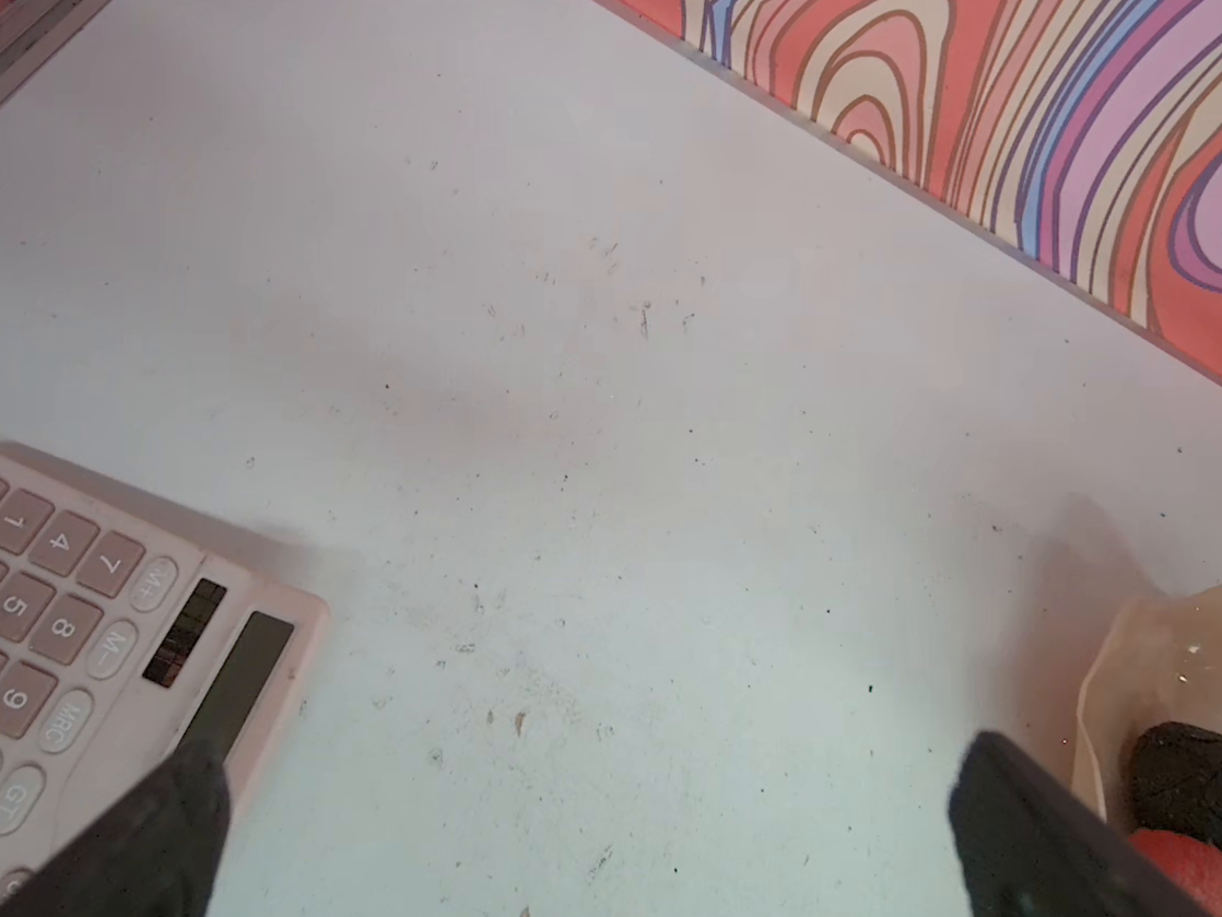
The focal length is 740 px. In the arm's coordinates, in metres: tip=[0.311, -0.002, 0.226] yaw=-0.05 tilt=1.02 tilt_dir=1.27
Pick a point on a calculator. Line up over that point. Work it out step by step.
Calculator: pixel (28, 639)
Spot straight below the gripper: (356, 799)
Error right in the picture ~ -0.112 m
Error up in the picture ~ 0.043 m
Picture right, in the arm's axes = (cos(yaw), sin(yaw)) = (cos(-0.05), sin(-0.05)) = (0.999, -0.050)
Picture up, in the arm's axes = (-sin(yaw), cos(yaw)) = (0.050, 0.999)
Move = error right * picture right + error up * picture up = -0.112 * (0.999, -0.050) + 0.043 * (0.050, 0.999) = (-0.110, 0.049) m
Target = tip + move = (0.311, -0.002) + (-0.110, 0.049) = (0.201, 0.047) m
Length of the move = sqrt((-0.110)**2 + 0.049**2) = 0.120 m
Lined up before the move (within 0.02 m)? 0.120 >= 0.02, so no
